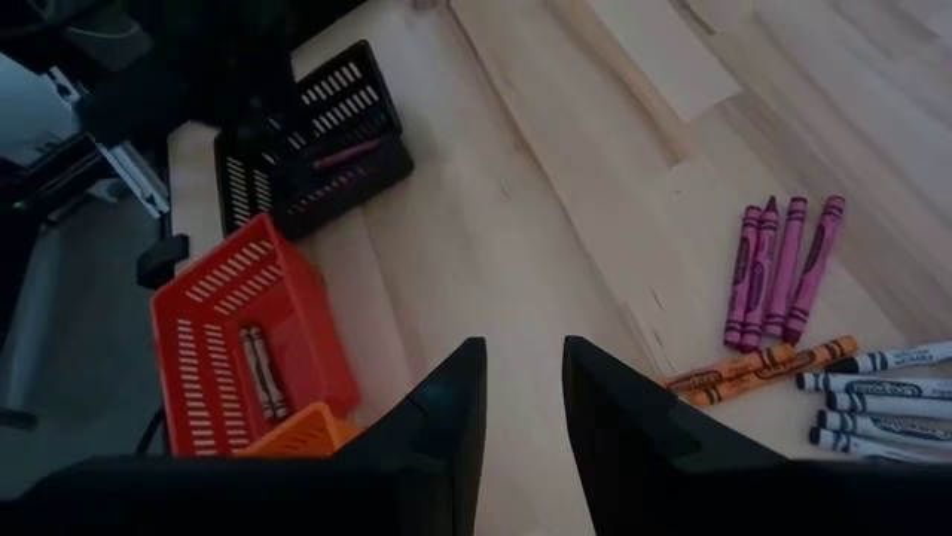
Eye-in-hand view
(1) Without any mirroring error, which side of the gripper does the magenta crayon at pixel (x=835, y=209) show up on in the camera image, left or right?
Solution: right
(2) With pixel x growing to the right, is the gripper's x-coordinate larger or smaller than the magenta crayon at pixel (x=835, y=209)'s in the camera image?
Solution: smaller
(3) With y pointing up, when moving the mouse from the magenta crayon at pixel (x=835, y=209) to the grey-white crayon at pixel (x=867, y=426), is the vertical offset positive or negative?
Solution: negative
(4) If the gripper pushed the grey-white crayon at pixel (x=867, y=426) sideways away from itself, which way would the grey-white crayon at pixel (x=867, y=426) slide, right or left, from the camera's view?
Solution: right
